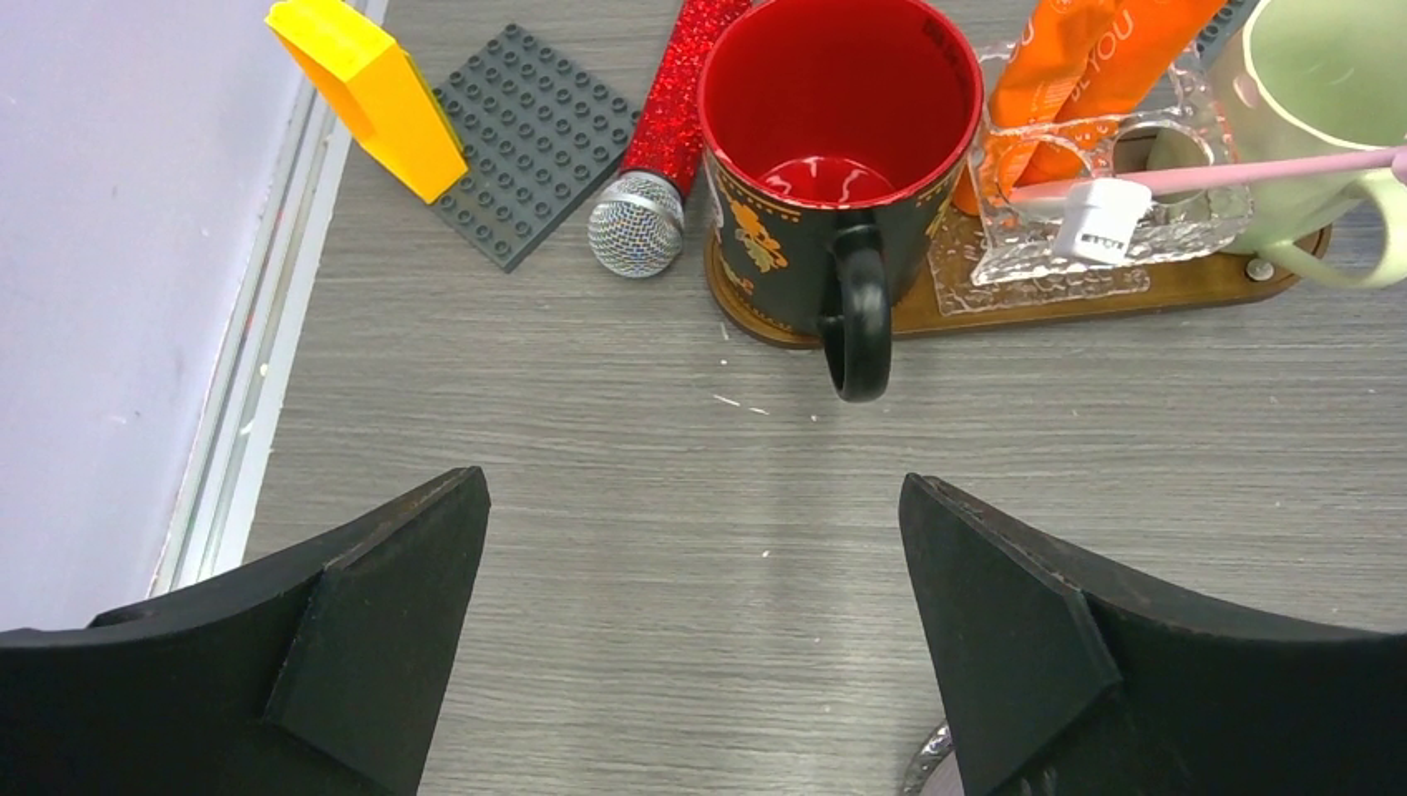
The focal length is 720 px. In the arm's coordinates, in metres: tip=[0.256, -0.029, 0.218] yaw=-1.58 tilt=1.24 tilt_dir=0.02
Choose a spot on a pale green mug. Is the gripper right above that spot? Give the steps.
Pale green mug: pixel (1306, 75)
Spot straight below the gripper: (729, 595)
Error right in the picture ≈ 0.266 m
Error up in the picture ≈ 0.216 m
Picture right, in the arm's axes = (cos(yaw), sin(yaw)) = (cos(-1.58), sin(-1.58)) = (-0.009, -1.000)
Picture up, in the arm's axes = (-sin(yaw), cos(yaw)) = (1.000, -0.009)
Move = error right × picture right + error up × picture up = 0.266 × (-0.009, -1.000) + 0.216 × (1.000, -0.009) = (0.214, -0.268) m
Target = tip + move = (0.256, -0.029) + (0.214, -0.268) = (0.470, -0.297) m
Length of the move = √(0.214² + (-0.268)²) = 0.343 m
Lined up (within 0.02 m)? 0.343 ≥ 0.02, so no
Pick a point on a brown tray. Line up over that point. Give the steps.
Brown tray: pixel (1198, 282)
Spot straight below the gripper: (729, 595)
Error right in the picture ≈ 0.230 m
Error up in the picture ≈ 0.141 m
Picture right, in the arm's axes = (cos(yaw), sin(yaw)) = (cos(-1.58), sin(-1.58)) = (-0.009, -1.000)
Picture up, in the arm's axes = (-sin(yaw), cos(yaw)) = (1.000, -0.009)
Move = error right × picture right + error up × picture up = 0.230 × (-0.009, -1.000) + 0.141 × (1.000, -0.009) = (0.139, -0.231) m
Target = tip + move = (0.256, -0.029) + (0.139, -0.231) = (0.395, -0.260) m
Length of the move = √(0.139² + (-0.231)²) = 0.270 m
Already lined up (within 0.02 m)? 0.270 ≥ 0.02, so no
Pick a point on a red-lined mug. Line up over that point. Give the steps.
Red-lined mug: pixel (842, 78)
Spot straight below the gripper: (729, 595)
Error right in the picture ≈ 0.056 m
Error up in the picture ≈ 0.209 m
Picture right, in the arm's axes = (cos(yaw), sin(yaw)) = (cos(-1.58), sin(-1.58)) = (-0.009, -1.000)
Picture up, in the arm's axes = (-sin(yaw), cos(yaw)) = (1.000, -0.009)
Move = error right × picture right + error up × picture up = 0.056 × (-0.009, -1.000) + 0.209 × (1.000, -0.009) = (0.208, -0.058) m
Target = tip + move = (0.256, -0.029) + (0.208, -0.058) = (0.464, -0.087) m
Length of the move = √(0.208² + (-0.058)²) = 0.216 m
Already lined up (within 0.02 m)? 0.216 ≥ 0.02, so no
